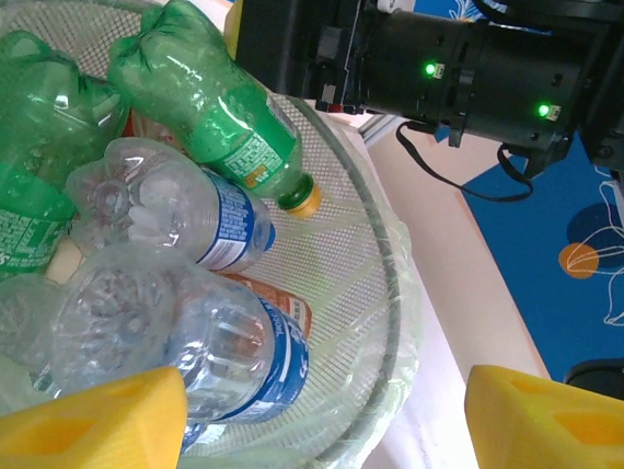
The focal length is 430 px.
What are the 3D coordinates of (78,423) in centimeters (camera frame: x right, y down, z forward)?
(-3.9, 3.1, 7.2)

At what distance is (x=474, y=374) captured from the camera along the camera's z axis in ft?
0.290

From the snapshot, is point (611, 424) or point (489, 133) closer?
point (611, 424)

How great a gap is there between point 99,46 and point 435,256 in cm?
79.7

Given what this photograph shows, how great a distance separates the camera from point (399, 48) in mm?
217

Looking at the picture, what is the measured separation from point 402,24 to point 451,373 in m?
0.702

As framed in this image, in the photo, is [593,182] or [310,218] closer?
[310,218]

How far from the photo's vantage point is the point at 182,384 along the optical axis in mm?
94

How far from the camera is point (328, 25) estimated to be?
0.690 feet

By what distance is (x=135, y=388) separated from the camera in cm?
8.1

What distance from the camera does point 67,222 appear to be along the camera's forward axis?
215mm

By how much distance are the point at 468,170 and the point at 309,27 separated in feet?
2.416

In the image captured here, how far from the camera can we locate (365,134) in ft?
3.382

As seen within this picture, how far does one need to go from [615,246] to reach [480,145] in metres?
0.305

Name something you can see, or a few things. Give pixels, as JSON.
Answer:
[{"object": "clear blue-labelled bottle", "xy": [240, 362]}, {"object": "green bottle", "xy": [219, 110]}]

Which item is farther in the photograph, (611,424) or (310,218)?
(310,218)

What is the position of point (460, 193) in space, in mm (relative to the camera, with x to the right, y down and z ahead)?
(308, -85, 888)

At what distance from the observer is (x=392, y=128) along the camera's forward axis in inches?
39.67
